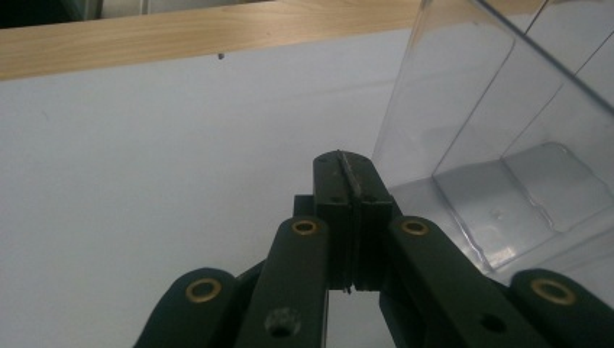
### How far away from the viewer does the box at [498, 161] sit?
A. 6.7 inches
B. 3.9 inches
A. 6.7 inches

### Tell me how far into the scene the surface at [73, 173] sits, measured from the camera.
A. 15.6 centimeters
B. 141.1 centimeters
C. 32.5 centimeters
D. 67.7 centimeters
A. 15.6 centimeters

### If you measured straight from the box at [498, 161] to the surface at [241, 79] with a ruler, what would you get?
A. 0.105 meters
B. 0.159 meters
B. 0.159 meters

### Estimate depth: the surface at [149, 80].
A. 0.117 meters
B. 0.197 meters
B. 0.197 meters

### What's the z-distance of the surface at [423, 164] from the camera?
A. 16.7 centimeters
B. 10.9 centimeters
A. 16.7 centimeters

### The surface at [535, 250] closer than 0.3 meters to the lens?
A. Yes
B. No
A. Yes

